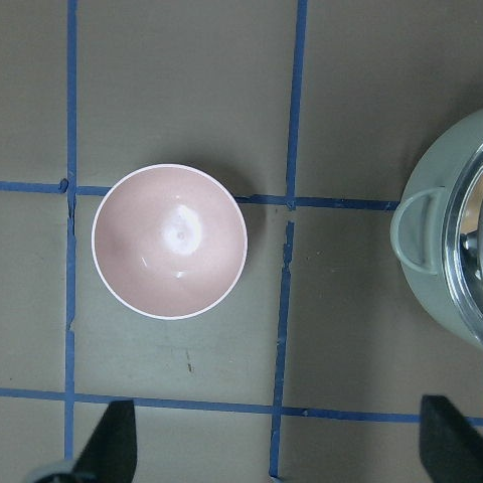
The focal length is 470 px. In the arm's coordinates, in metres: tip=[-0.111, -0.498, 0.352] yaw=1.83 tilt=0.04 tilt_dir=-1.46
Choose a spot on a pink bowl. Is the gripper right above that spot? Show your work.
Pink bowl: pixel (169, 230)
Where the gripper would land: (261, 262)
Error right in the image ≈ -0.099 m
Error up in the image ≈ 0.037 m
Image right, in the arm's axes = (cos(yaw), sin(yaw)) = (cos(1.83), sin(1.83)) = (-0.256, 0.967)
Image up, in the arm's axes = (-sin(yaw), cos(yaw)) = (-0.967, -0.256)
Move = error right × image right + error up × image up = -0.099 × (-0.256, 0.967) + 0.037 × (-0.967, -0.256) = (-0.010, -0.105) m
Goal = tip + move = (-0.111, -0.498) + (-0.010, -0.105) = (-0.121, -0.603) m
Distance to move = √((-0.010)² + (-0.105)²) = 0.105 m
Lined up (within 0.02 m)? 0.105 ≥ 0.02, so no
